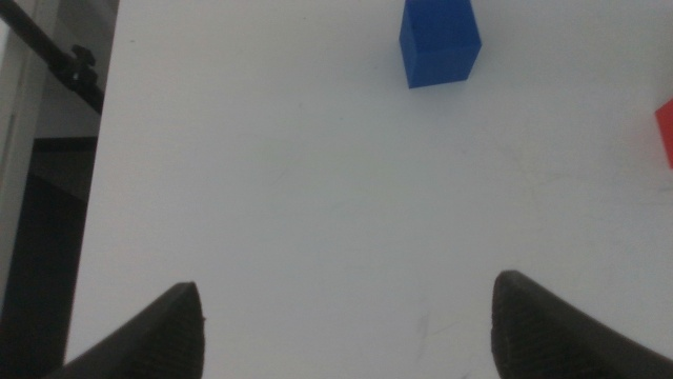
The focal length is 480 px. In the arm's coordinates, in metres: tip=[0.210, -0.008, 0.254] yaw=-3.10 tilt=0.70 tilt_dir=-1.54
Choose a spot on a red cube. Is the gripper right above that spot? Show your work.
Red cube: pixel (665, 131)
Spot straight below the gripper: (345, 341)
Error right in the picture ~ 0.257 m
Error up in the picture ~ 0.150 m
Picture right, in the arm's axes = (cos(yaw), sin(yaw)) = (cos(-3.10), sin(-3.10)) = (-0.999, -0.042)
Picture up, in the arm's axes = (-sin(yaw), cos(yaw)) = (0.042, -0.999)
Move = error right * picture right + error up * picture up = 0.257 * (-0.999, -0.042) + 0.150 * (0.042, -0.999) = (-0.250, -0.161) m
New position = tip + move = (0.210, -0.008) + (-0.250, -0.161) = (-0.040, -0.169) m
Length of the move = sqrt((-0.250)**2 + (-0.161)**2) = 0.297 m
Lined up (within 0.02 m)? 0.297 >= 0.02, so no
